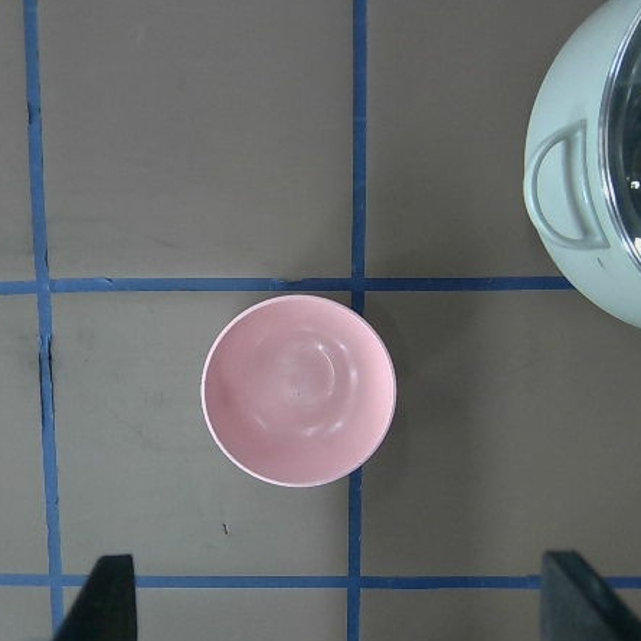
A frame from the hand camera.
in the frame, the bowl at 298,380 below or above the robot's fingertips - above
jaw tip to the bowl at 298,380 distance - 345 mm
